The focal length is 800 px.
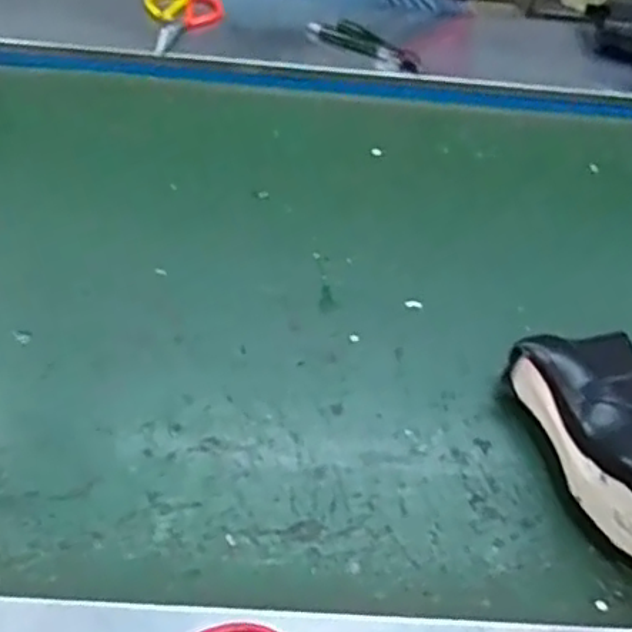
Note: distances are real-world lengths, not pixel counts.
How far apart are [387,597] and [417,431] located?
0.167 meters

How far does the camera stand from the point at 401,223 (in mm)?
914

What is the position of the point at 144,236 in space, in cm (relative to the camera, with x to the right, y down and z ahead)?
(-18.3, -8.5, 84.3)

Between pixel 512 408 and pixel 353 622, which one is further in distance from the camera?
pixel 512 408

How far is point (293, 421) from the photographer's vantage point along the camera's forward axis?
27.89 inches

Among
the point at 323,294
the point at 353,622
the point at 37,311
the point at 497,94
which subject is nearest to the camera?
the point at 353,622

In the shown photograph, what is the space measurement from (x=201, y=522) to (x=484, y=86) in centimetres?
78.0

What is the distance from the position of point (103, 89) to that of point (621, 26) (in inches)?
29.86

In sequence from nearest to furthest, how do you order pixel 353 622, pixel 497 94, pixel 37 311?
pixel 353 622, pixel 37 311, pixel 497 94

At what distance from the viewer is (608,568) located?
647mm

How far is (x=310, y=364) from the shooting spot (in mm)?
761

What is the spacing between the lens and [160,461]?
0.658 metres

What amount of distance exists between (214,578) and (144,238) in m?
0.391

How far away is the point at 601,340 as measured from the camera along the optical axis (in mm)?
807

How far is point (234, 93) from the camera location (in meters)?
1.021

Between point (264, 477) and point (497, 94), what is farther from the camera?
point (497, 94)

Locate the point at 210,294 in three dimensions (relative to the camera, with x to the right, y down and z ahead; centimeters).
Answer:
(-10.7, -2.2, 80.2)

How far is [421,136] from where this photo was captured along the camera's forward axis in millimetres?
1043

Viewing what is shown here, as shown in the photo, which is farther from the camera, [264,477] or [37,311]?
[37,311]

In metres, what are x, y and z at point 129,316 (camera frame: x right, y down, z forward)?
(-0.180, 0.000, 0.760)

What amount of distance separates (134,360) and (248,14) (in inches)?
28.49

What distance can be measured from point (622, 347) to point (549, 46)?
0.681 meters

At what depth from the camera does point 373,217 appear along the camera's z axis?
3.012 ft
